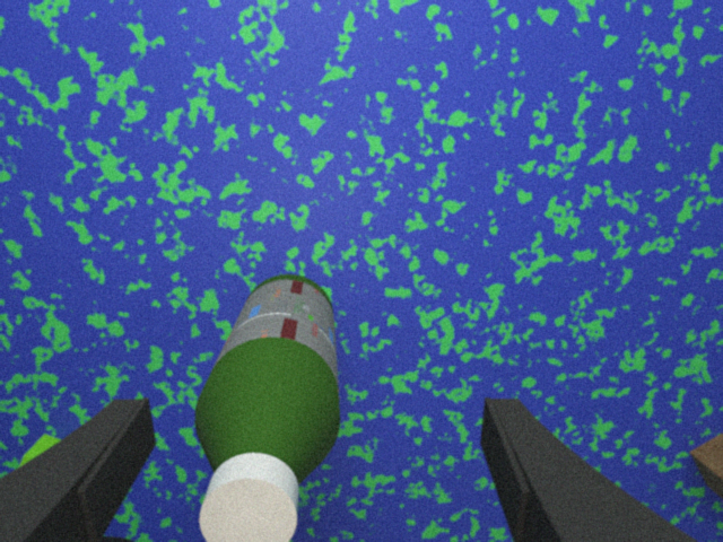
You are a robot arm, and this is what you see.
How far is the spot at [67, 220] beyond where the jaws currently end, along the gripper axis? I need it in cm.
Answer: 21 centimetres
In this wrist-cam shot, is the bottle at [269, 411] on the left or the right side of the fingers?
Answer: left
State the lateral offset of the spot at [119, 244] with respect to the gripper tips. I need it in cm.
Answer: 15 centimetres left
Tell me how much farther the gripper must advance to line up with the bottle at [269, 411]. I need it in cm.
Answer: 6 centimetres
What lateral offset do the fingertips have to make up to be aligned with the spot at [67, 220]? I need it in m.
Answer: 0.18 metres left
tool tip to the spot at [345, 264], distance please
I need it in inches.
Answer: 9 inches
